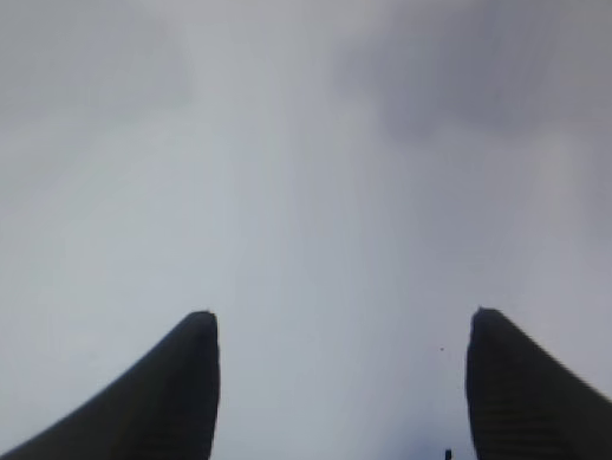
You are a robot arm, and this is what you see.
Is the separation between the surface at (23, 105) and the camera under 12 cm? No.
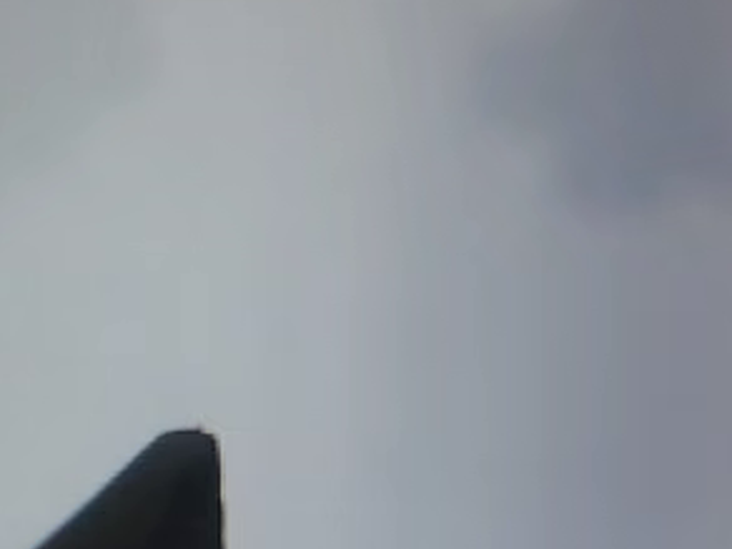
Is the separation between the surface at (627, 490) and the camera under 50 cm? Yes.
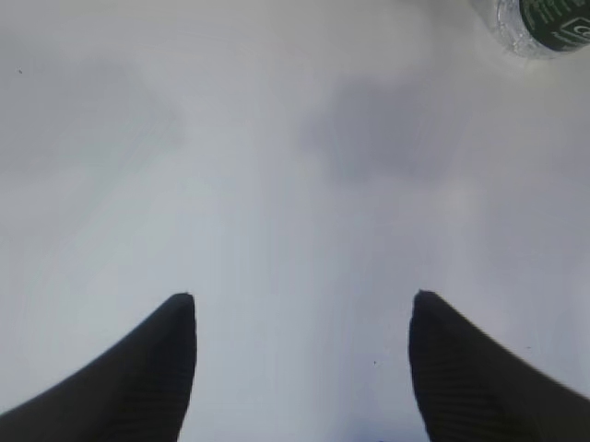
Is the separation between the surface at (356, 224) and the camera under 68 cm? Yes.
